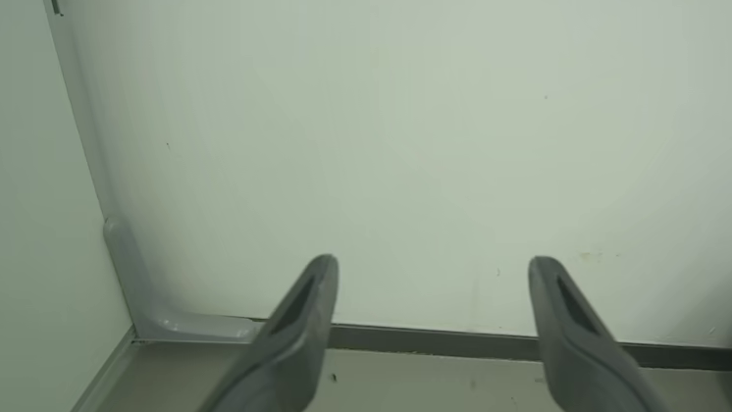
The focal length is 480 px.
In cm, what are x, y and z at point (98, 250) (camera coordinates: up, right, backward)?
(-5.8, -33.4, -64.0)

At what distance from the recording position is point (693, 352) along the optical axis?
0.663m

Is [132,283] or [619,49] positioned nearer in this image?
[619,49]

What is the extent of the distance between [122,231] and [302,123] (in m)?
0.284

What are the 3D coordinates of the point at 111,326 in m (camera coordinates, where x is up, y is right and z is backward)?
(-0.161, -0.337, -0.664)

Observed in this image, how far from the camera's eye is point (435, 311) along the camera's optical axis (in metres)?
0.698

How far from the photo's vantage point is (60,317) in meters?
0.571

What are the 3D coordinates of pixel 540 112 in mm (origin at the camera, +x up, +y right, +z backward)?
(110, 204, -540)

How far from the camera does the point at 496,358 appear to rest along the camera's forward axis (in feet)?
2.364

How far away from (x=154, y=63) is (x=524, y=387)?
65.4cm

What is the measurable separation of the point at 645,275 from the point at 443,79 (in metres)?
0.398

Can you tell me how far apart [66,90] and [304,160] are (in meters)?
0.267

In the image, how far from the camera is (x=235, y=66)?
0.573 meters

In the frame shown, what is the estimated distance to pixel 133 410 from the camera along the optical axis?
0.653 meters

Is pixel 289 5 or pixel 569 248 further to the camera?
pixel 569 248

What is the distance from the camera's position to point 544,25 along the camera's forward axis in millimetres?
498

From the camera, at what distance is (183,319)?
0.712 m

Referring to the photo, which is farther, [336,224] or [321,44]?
[336,224]

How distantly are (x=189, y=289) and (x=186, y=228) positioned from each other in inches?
4.29

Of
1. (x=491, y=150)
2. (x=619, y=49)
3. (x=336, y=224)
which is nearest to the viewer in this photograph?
(x=619, y=49)

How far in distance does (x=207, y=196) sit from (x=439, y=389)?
42.4 cm

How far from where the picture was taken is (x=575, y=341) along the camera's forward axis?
0.083 m

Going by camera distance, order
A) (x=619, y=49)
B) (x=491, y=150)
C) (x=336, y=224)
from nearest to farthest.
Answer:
1. (x=619, y=49)
2. (x=491, y=150)
3. (x=336, y=224)
